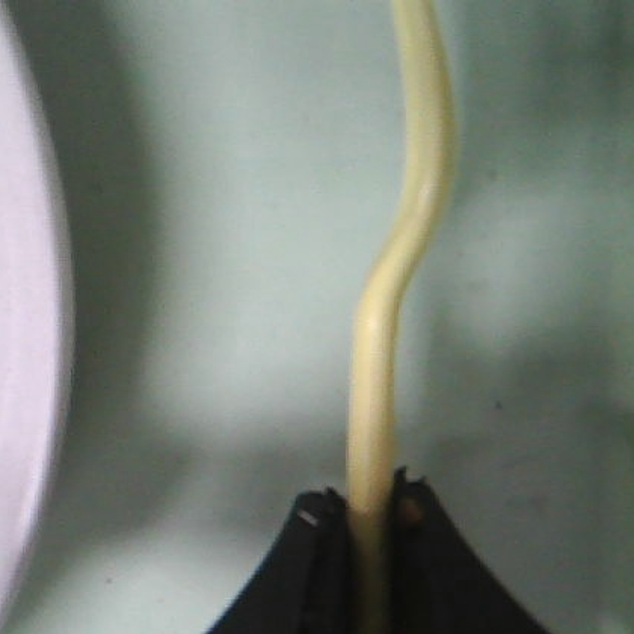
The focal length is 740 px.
How far is the plate at (228, 132) beyond where the jaws currently end, along the gripper axis (mm)? Leave out the unit.
40

sideways move needed to align with the plate at (228, 132) (mm)?
left 26

